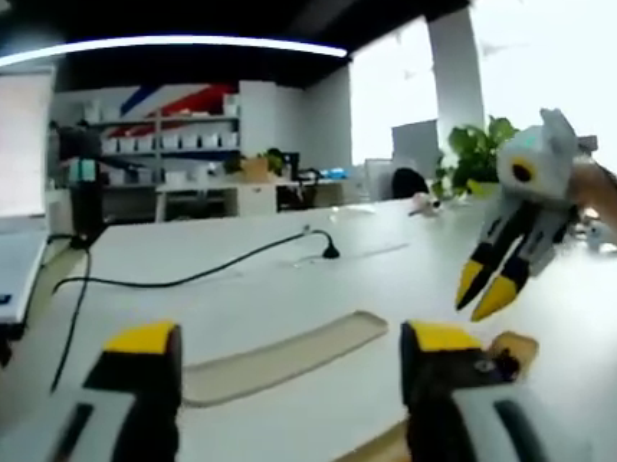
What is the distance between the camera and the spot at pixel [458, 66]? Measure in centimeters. 245 cm
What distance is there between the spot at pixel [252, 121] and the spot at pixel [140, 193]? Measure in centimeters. 238 cm
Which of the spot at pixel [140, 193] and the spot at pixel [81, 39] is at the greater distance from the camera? the spot at pixel [140, 193]
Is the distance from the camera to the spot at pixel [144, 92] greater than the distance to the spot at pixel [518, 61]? yes
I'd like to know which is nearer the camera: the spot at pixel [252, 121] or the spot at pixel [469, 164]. the spot at pixel [469, 164]
